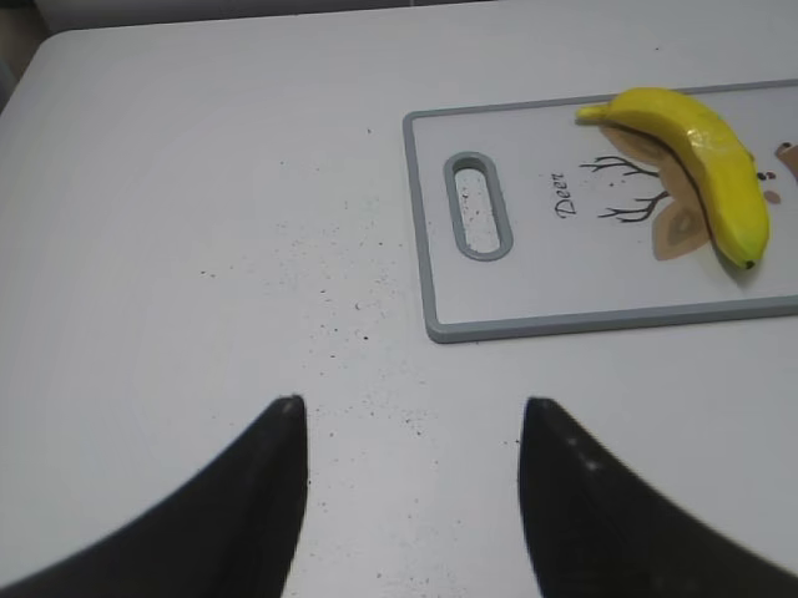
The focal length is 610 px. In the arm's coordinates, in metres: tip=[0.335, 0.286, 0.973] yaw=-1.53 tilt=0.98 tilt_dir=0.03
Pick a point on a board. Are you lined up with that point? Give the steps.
Board: pixel (437, 249)
Going straight down, the gripper lands: below the picture
Gap right in the picture ~ 0.025 m
Gap up in the picture ~ 0.220 m
Picture right, in the arm's axes = (cos(yaw), sin(yaw)) = (cos(-1.53), sin(-1.53)) = (0.041, -0.999)
Picture up, in the arm's axes = (-sin(yaw), cos(yaw)) = (0.999, 0.041)
Move = gap right * picture right + gap up * picture up = 0.025 * (0.041, -0.999) + 0.220 * (0.999, 0.041) = (0.221, -0.016) m
New position = tip + move = (0.335, 0.286) + (0.221, -0.016) = (0.556, 0.270) m
Length of the move = sqrt(0.221**2 + (-0.016)**2) = 0.222 m
Lined up (within 0.02 m)? 0.222 >= 0.02, so no
